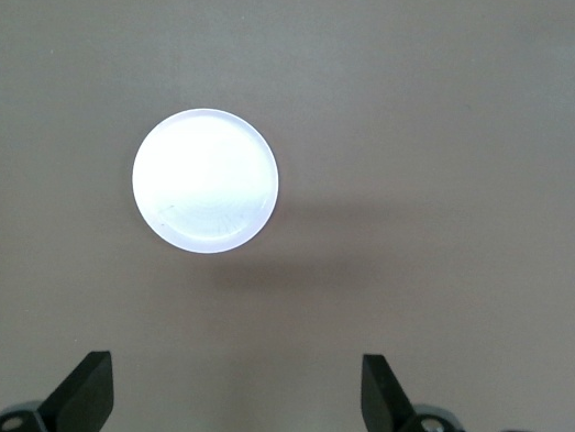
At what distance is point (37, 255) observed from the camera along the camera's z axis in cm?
55.9

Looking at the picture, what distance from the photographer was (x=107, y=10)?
50.4cm

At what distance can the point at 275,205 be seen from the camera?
1.846ft

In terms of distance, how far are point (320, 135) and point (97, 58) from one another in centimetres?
29.6

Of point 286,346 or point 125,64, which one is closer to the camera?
point 125,64

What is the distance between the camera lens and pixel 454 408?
0.632 meters

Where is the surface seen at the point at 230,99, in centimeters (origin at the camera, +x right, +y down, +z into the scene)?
(-7.3, -14.8, 53.3)

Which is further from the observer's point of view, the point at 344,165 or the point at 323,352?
the point at 323,352

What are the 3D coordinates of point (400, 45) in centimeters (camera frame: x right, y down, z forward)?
(14.1, -21.3, 53.2)

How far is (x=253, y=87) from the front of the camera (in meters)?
0.532

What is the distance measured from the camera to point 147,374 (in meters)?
0.600

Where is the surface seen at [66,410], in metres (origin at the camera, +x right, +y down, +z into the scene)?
(-0.060, 0.053, 0.114)

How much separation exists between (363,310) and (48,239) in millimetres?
439

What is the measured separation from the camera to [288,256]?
57.7 centimetres

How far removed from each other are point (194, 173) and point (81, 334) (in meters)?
0.281

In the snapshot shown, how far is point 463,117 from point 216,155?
12.67 inches

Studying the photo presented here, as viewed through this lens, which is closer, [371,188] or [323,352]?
[371,188]

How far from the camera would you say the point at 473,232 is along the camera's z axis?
58.4cm

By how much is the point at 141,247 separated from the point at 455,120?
1.462 ft

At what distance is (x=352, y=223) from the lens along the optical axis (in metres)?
0.574

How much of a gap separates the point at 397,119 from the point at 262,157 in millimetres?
181
